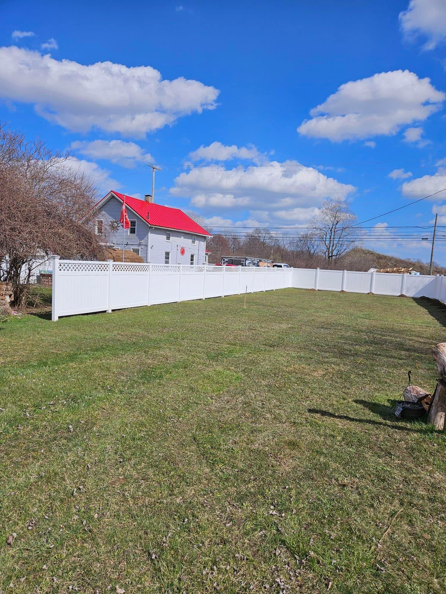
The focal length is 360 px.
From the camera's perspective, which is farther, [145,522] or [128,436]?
[128,436]

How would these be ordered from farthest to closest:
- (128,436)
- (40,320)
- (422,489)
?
(40,320) → (128,436) → (422,489)

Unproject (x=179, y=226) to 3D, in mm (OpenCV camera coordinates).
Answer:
(-3517, -5663, 29047)

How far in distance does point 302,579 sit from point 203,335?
18.8 feet

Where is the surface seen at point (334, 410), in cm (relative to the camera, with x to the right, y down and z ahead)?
(117, 120, 382)

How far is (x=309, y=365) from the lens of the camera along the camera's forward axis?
5.56 m

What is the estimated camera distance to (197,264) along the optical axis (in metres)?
32.4

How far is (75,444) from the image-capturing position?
289 centimetres

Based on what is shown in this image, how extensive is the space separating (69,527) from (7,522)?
36cm

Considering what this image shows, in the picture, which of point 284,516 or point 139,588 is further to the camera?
point 284,516

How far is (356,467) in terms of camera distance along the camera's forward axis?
273cm

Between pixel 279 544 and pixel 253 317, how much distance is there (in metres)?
8.46

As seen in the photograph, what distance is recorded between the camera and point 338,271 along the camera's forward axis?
2397 cm

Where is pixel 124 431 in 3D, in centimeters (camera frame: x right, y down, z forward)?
(-85, 117, 314)

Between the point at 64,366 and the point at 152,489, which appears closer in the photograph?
the point at 152,489

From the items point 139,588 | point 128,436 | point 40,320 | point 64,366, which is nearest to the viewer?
point 139,588

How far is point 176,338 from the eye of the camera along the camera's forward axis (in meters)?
7.00

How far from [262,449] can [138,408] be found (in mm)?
1352

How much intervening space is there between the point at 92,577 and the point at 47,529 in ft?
1.47

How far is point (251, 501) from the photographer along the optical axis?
2.31 m

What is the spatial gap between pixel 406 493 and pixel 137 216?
2541 centimetres

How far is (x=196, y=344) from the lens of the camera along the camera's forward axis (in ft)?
21.4

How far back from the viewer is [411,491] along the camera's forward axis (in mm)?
2484
